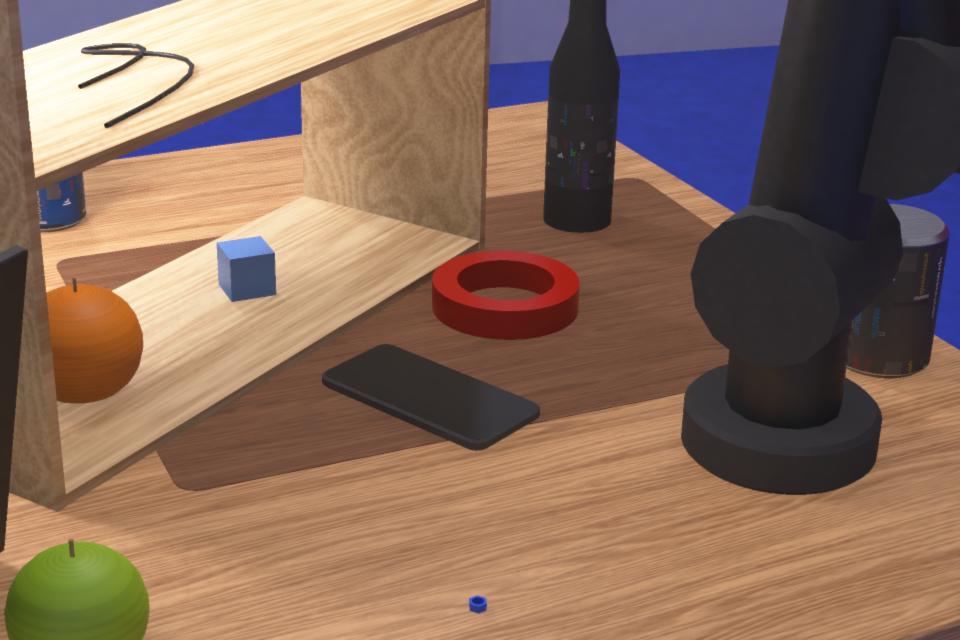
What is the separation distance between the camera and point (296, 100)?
4408 mm

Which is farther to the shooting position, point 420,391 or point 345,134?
point 345,134

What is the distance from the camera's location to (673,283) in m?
1.369

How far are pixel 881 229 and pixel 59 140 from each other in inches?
20.06

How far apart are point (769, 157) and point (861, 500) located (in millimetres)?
229

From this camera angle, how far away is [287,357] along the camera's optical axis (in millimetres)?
1217

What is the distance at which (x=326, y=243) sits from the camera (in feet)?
4.617

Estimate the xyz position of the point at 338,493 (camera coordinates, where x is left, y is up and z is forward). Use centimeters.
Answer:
(8.9, -11.0, 106.7)

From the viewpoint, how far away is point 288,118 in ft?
14.030

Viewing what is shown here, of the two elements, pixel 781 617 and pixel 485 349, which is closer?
pixel 781 617

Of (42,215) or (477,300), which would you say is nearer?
(477,300)

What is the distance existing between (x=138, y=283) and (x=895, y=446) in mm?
591

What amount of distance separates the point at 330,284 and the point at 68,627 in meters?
0.522

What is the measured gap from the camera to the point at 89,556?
876mm

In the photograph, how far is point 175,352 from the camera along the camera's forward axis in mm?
1220

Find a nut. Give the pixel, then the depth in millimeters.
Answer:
[477, 604], 953 millimeters

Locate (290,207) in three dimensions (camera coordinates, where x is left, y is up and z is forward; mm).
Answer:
(166, 98, 1478)

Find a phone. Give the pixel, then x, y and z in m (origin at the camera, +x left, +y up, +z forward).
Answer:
[432,396], at (0.033, -0.053, 1.168)

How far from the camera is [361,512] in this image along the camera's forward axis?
104.7 centimetres
